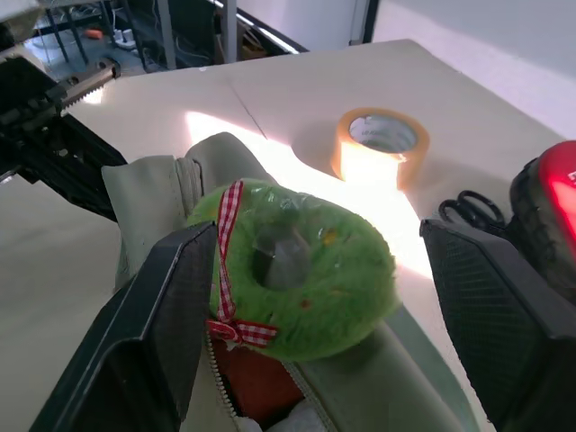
Query: Give me the range from the camera to the spot at column 37, row 105. Round it.
Result: Roughly 0.18 metres
Query: Say the depth of the spot at column 63, row 173. Round it.
Result: Roughly 0.19 metres
Query: closest to cam between the spot at column 465, row 346 and the spot at column 391, row 302?
Result: The spot at column 465, row 346
Query: Tell me how far into the scene the spot at column 240, row 269 sits, measured from the camera. Round it.
Result: Roughly 0.13 metres
Query: What's the distance to the spot at column 325, row 324 from the camera position? Round it.
Result: Roughly 0.12 metres
